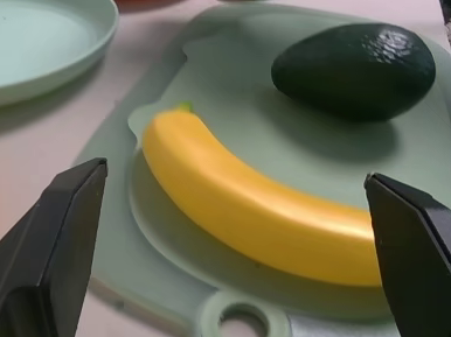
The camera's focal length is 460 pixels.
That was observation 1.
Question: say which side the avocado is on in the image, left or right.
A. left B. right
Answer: B

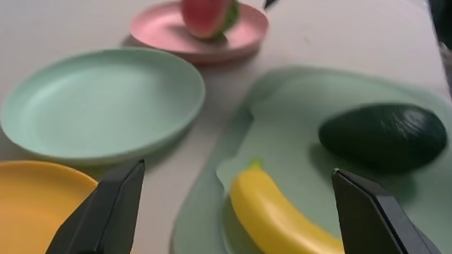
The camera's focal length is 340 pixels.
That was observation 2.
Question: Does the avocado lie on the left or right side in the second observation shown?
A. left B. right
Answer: B

